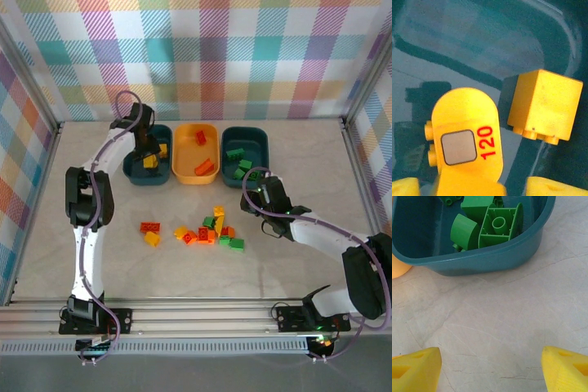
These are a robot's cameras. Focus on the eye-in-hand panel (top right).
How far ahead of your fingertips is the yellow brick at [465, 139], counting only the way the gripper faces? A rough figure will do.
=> around 3 centimetres
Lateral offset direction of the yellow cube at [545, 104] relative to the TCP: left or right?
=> right
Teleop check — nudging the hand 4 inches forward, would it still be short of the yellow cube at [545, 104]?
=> no
